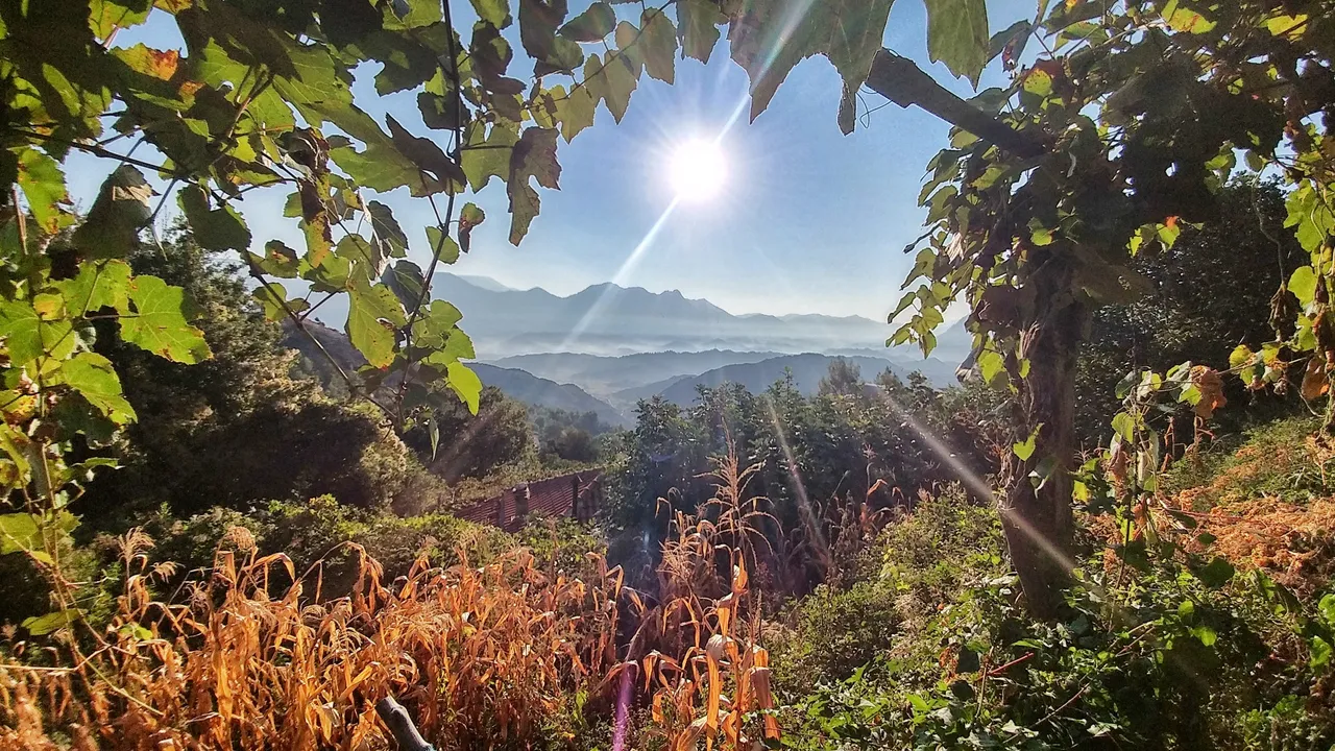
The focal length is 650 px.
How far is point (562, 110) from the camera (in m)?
1.676
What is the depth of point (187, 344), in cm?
162.3
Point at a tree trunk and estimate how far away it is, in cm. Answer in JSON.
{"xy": [1052, 441], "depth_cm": 265.0}
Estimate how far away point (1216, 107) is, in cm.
195.1
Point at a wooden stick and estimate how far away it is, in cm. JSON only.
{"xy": [944, 103], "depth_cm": 221.7}
